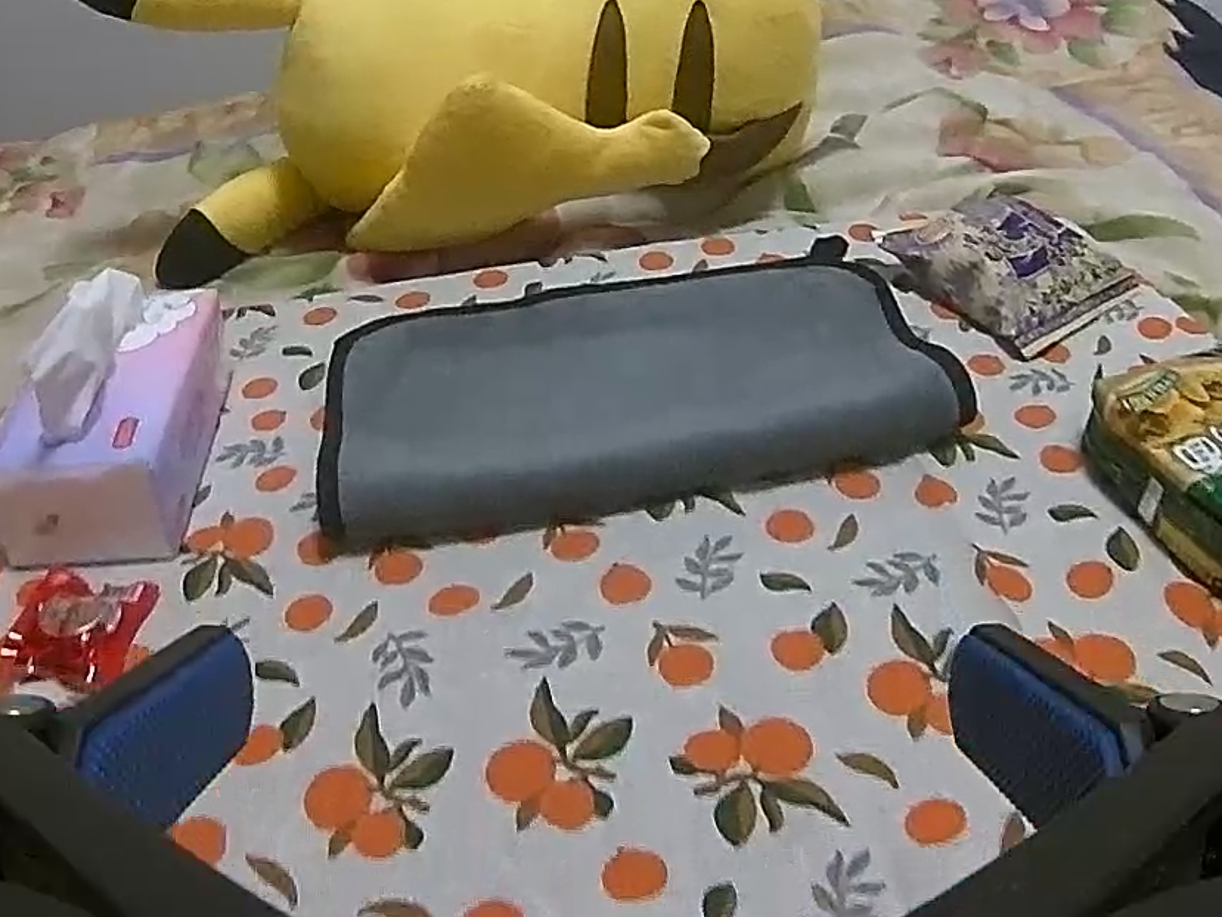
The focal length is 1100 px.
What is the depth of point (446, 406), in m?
0.529
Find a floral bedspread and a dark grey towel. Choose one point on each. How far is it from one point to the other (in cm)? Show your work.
Floral bedspread: pixel (799, 742), depth ≈ 36.6 cm
Dark grey towel: pixel (577, 402), depth ≈ 52.5 cm
Offset across the image ≈ 14.1 cm
Depth offset = 52.5 − 36.6 = 15.9 cm
Straight-line distance = √(offset across the image² + depth offset²) = √(14.1² + 15.9²) = 21.3 cm
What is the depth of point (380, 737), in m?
0.377
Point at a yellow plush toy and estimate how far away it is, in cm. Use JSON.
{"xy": [478, 68], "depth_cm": 68.3}
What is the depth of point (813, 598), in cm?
42.5
